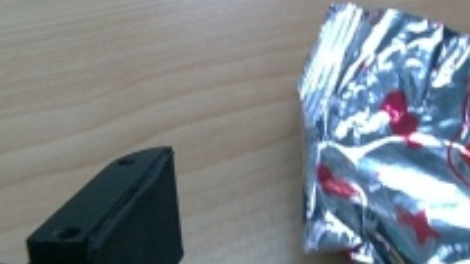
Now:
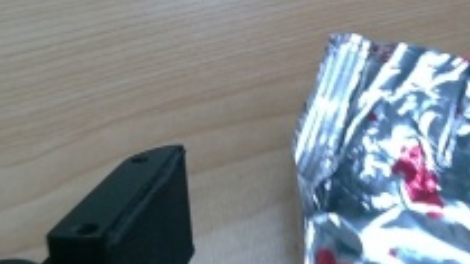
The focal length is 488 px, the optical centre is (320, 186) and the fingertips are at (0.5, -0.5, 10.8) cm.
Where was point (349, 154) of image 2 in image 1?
[344, 95]
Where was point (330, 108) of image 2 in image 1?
[329, 60]
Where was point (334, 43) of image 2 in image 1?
[333, 10]
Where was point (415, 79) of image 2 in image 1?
[399, 40]
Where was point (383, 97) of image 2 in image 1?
[373, 53]
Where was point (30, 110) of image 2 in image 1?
[82, 65]
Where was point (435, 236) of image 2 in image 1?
[413, 161]
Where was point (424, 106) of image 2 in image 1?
[406, 62]
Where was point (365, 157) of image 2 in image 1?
[357, 99]
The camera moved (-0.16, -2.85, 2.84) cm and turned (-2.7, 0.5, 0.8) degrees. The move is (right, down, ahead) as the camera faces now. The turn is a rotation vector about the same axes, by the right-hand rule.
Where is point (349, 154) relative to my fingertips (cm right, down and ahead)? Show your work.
Same point in image 1: (344, 95)
Lens distortion: small
With the camera's turn undone = (344, 95) rotated by (2.7, -0.5, -0.8) degrees = (339, 71)
Disparity in y = 71 − 154 = -83 px
Pixels from centre = 71 − 186 = -115 px
Depth = (focal length × move down − pixels from centre × move ahead) / disparity = (488 × (-2.85) − (-115) × 2.84) / (-83) = (-1390.8 − (-326.6)) / (-83) = -1064.2 / (-83) = 12.8 cm
Right of the camera = (x − centre x) × depth / focal length = (349 − 320) × 12.8 / 488 = 0.8 cm
Down from the camera = (y − centre y) × depth / focal length = (154 − 186) × 12.8 / 488 = -0.8 cm
From the fingertips = (right, down, depth) − fingertips = (0.8, -0.8, 12.8) − (0.5, -0.5, 10.8) = (0.3, -0.3, 2.0) cm
Between the fingers? no
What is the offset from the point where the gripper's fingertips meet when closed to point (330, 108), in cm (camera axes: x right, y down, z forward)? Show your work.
Same point in image 1: (329, 60)
Lens distortion: small
With the camera's turn undone = (329, 60) rotated by (2.7, -0.5, -0.8) degrees = (323, 35)
Disparity in y = 35 − 108 = -73 px
Pixels from centre = 35 − 186 = -151 px
Depth = (focal length × move down − pixels from centre × move ahead) / disparity = (488 × (-2.85) − (-151) × 2.84) / (-73) = (-1390.8 − (-428.84)) / (-73) = -961.96 / (-73) = 13.2 cm
Right of the camera = (x − centre x) × depth / focal length = (330 − 320) × 13.2 / 488 = 0.3 cm
Down from the camera = (y − centre y) × depth / focal length = (108 − 186) × 13.2 / 488 = -2.1 cm
From the fingertips = (right, down, depth) − fingertips = (0.3, -2.1, 13.2) − (0.5, -0.5, 10.8) = (-0.2, -1.6, 2.4) cm
Between the fingers? no
